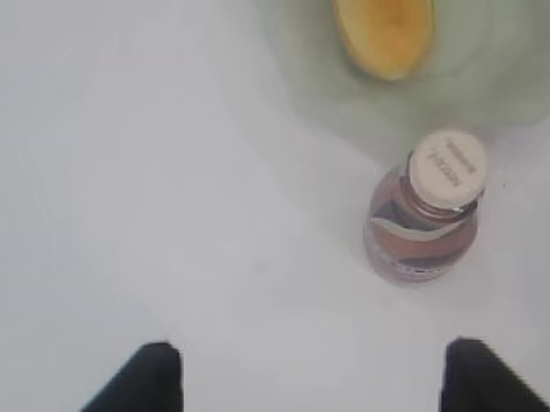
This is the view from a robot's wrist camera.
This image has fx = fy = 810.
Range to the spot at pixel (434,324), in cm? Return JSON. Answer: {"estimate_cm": 47.7}
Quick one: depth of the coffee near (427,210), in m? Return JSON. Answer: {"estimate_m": 0.350}
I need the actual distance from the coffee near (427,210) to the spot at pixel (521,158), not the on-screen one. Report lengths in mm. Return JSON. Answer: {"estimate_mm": 175}
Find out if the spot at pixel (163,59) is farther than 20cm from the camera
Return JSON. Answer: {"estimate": true}
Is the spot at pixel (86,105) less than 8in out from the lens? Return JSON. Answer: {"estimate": false}
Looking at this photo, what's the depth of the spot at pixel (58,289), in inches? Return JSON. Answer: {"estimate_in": 19.6}
